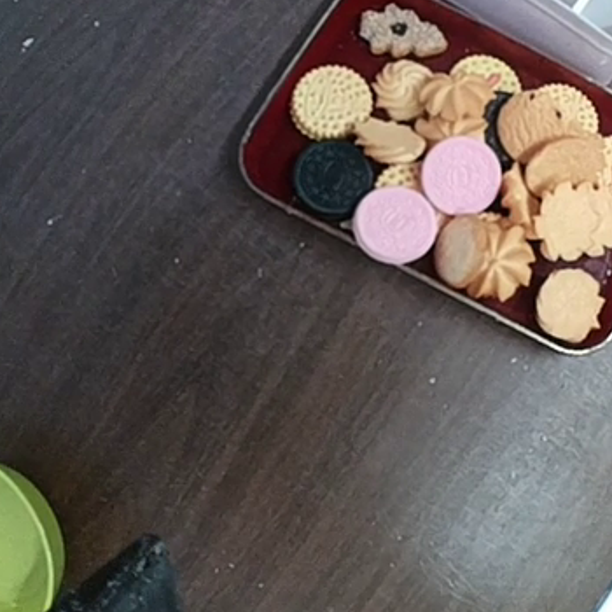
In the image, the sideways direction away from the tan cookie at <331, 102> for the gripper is right.
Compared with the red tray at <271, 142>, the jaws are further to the right in the image.
